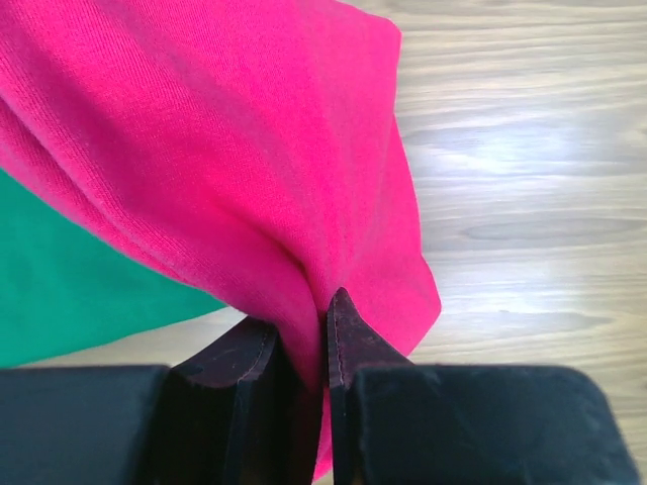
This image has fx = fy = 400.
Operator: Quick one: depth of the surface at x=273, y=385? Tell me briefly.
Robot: From where the picture was taken, the surface at x=273, y=385 is about 8.3 centimetres away.
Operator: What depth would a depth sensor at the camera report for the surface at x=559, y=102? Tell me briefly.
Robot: In this image, the depth of the surface at x=559, y=102 is roughly 29.0 centimetres.
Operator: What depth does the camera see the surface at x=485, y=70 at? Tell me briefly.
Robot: Relative to the camera, the surface at x=485, y=70 sits at a depth of 28.5 centimetres.
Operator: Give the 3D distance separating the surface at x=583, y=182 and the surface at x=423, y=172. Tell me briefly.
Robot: As the crow flies, the surface at x=583, y=182 to the surface at x=423, y=172 is 12.6 centimetres.
